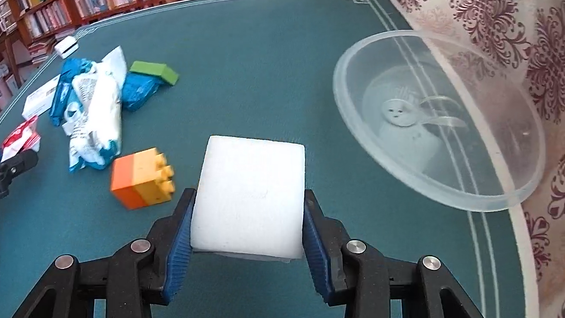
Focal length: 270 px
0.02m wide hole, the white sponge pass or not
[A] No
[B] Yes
[A]
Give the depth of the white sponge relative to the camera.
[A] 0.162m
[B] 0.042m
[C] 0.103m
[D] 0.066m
[C]
